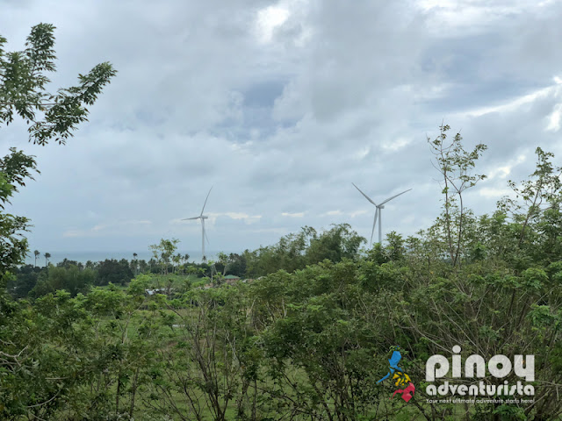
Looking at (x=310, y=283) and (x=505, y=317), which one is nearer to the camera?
(x=505, y=317)

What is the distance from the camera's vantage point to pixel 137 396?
33.1 feet

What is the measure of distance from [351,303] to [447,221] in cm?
249

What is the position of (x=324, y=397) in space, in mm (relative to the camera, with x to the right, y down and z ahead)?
(751, 3240, 8352)

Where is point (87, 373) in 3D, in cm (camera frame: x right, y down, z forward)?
(-264, 222, 658)

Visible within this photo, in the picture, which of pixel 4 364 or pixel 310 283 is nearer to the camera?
pixel 4 364

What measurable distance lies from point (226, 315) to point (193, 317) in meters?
0.73

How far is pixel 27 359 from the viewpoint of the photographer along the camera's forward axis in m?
5.82

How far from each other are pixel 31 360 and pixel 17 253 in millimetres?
1284

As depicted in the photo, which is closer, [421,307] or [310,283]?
[421,307]

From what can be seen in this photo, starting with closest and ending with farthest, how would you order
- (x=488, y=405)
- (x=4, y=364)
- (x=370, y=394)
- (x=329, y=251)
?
(x=4, y=364), (x=488, y=405), (x=370, y=394), (x=329, y=251)

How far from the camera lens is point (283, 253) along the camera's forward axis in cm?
3759

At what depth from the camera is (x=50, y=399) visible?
609 centimetres

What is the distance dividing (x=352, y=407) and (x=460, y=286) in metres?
2.91

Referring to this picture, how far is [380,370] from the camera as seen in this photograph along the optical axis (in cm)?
744

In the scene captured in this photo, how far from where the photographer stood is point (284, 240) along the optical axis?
125ft

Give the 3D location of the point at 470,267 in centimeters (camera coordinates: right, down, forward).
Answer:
(287, 86, 734)

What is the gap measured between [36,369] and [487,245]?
282 inches

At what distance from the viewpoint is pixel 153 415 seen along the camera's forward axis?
313 inches

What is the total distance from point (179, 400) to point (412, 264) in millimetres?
6181

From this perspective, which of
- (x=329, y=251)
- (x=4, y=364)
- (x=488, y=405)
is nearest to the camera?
(x=4, y=364)

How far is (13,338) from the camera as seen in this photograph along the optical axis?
642 cm

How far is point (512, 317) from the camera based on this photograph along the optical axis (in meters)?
6.96
